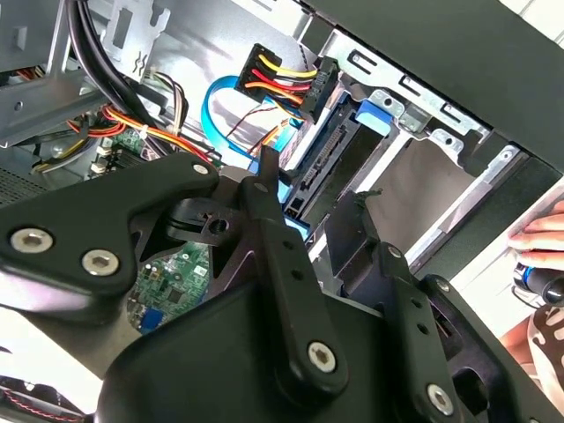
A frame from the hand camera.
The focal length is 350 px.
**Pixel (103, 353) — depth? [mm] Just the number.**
62

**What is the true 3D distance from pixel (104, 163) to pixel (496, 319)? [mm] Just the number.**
479

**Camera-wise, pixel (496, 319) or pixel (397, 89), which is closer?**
pixel (397, 89)

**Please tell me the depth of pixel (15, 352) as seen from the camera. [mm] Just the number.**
64

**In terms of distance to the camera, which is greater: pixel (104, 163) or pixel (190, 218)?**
pixel (104, 163)

